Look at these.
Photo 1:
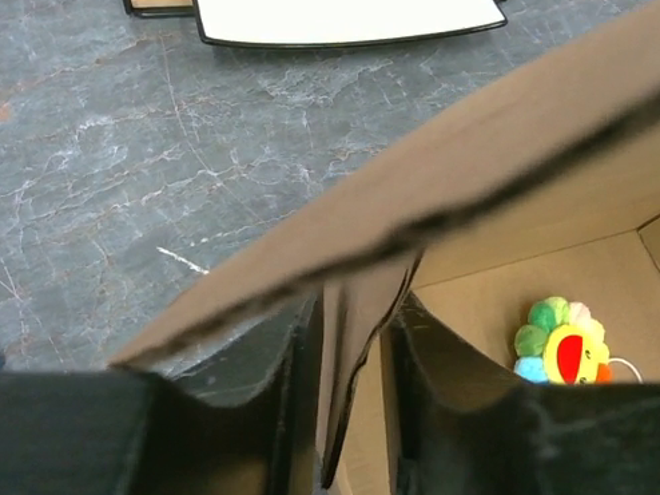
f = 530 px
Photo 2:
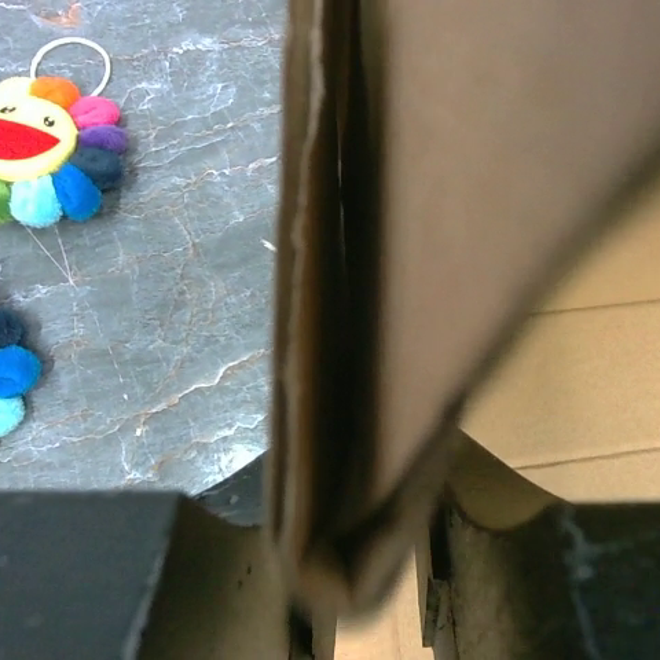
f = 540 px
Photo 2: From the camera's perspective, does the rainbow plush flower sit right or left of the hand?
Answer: left
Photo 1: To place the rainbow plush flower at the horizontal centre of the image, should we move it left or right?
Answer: left
